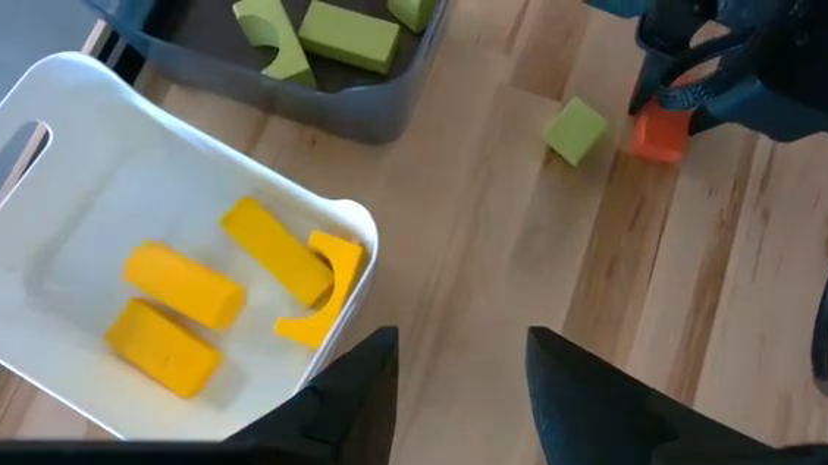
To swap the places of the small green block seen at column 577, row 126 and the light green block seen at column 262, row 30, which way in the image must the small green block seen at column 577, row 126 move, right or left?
Left.

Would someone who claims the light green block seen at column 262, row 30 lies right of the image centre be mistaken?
Yes.

